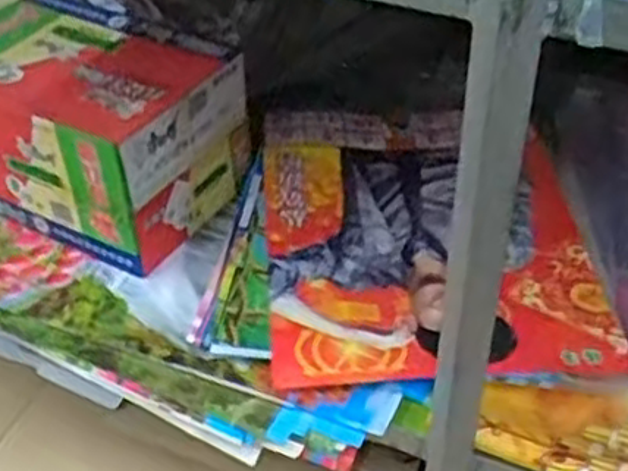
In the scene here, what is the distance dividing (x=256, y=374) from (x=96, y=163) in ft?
1.072

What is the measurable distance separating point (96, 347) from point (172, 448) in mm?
241

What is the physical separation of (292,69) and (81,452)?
0.651 meters

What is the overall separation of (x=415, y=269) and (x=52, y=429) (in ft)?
1.808

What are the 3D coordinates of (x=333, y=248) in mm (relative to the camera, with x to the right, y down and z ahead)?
(26, 18, 1211)

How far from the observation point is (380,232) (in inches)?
49.22

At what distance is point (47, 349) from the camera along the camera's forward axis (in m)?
1.090

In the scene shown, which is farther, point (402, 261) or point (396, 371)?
point (402, 261)

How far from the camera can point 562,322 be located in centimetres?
111.6

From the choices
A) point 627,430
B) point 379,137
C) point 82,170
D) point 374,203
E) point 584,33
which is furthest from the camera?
point 379,137

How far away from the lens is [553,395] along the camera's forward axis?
1019mm

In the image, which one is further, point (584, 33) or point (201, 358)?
point (201, 358)

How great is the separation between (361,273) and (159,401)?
31.7 centimetres

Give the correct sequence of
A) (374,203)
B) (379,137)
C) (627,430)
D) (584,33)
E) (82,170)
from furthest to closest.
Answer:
(379,137) > (374,203) > (82,170) > (627,430) > (584,33)

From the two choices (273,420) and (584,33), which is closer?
(584,33)

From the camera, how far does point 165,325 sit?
1.143m

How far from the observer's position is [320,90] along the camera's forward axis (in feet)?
4.756

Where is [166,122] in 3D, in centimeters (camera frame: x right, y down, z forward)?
(-18.1, -13.8, 113.6)

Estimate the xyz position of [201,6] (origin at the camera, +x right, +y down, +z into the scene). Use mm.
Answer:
(-161, -329, 1340)

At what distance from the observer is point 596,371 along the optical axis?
104.7cm

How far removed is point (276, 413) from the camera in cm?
100.0

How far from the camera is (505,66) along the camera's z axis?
64.7 cm

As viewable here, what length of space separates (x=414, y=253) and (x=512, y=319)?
180 mm
